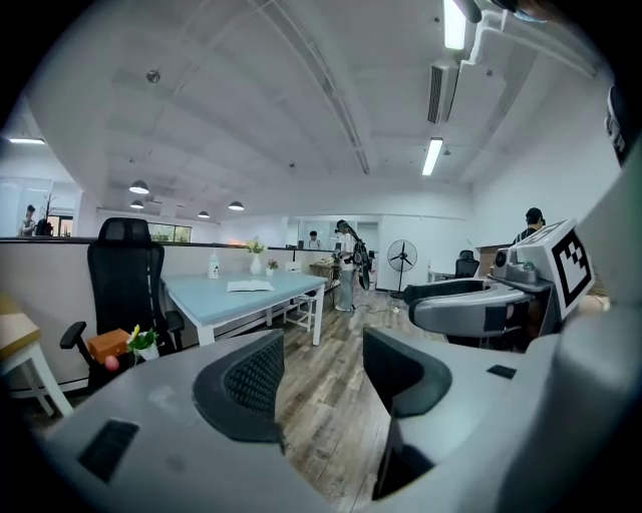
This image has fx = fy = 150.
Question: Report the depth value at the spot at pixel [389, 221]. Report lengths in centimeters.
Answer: 384 centimetres.

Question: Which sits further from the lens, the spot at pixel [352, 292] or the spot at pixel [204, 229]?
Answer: The spot at pixel [204, 229].

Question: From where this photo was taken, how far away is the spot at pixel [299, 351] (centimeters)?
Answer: 136 centimetres.

